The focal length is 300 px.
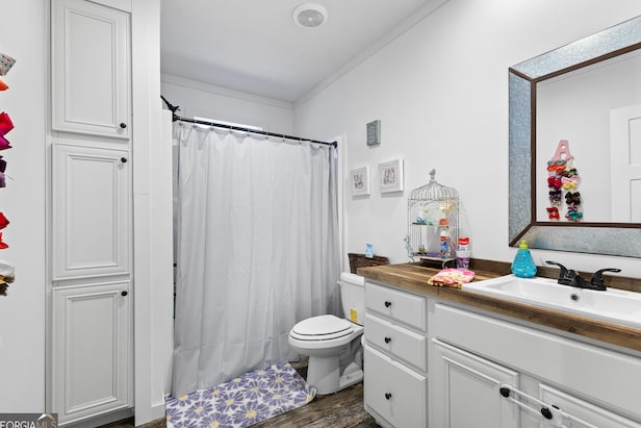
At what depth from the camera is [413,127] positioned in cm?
207

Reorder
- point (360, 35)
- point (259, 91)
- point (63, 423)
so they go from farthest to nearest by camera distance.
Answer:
point (259, 91) > point (360, 35) > point (63, 423)

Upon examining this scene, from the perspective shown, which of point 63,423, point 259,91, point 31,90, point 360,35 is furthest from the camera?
point 259,91

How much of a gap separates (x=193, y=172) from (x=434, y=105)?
5.60ft

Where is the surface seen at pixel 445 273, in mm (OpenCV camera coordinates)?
(606, 286, 1447)

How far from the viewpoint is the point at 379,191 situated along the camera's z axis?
92.7 inches

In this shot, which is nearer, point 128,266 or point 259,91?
point 128,266

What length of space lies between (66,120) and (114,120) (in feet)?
0.69

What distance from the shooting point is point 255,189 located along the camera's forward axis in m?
2.40

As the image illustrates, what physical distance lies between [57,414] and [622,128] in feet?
9.49

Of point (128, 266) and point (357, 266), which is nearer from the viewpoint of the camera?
point (128, 266)

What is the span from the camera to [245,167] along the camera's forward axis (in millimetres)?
2353

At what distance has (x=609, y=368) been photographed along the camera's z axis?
0.82 meters

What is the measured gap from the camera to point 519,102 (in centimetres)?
149

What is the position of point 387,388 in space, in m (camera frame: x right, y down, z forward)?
(0.35, 0.90, 1.56)

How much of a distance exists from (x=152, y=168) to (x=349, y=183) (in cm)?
154

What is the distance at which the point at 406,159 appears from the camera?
6.98 feet

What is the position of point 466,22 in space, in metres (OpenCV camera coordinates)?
(0.85, -1.11, 1.73)

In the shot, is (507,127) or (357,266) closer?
(507,127)

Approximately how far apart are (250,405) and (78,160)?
1.72 meters

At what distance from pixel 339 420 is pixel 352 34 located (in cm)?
259

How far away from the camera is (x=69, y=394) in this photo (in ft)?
5.18

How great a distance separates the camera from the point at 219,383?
2.17 m
